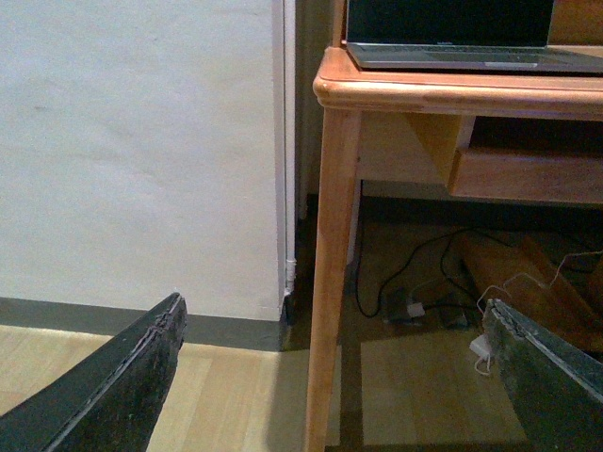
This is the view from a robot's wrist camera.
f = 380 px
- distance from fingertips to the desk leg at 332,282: 15.1 in
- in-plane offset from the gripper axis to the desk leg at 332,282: right: 1.2 in; down: 8.9 in
